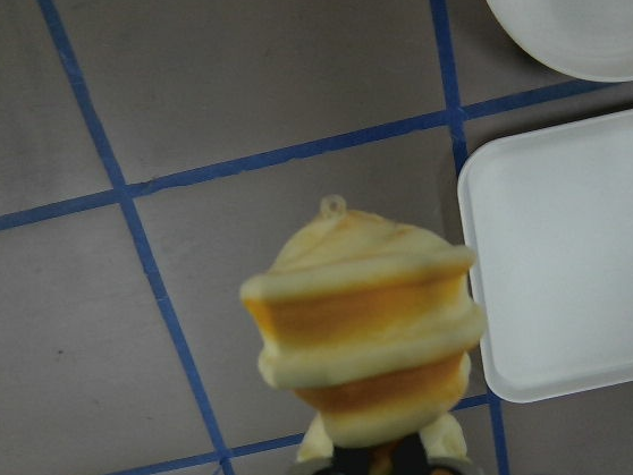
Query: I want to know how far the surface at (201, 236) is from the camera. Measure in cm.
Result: Around 38.9 centimeters.
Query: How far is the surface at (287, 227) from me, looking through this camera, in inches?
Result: Around 15.3 inches.
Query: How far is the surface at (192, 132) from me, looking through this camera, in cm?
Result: Approximately 36.4 centimeters.
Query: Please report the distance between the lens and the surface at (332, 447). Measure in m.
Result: Looks like 0.133 meters.
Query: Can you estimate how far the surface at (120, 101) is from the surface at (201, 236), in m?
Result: It comes to 0.106 meters.
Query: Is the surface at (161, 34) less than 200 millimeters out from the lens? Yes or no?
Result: no
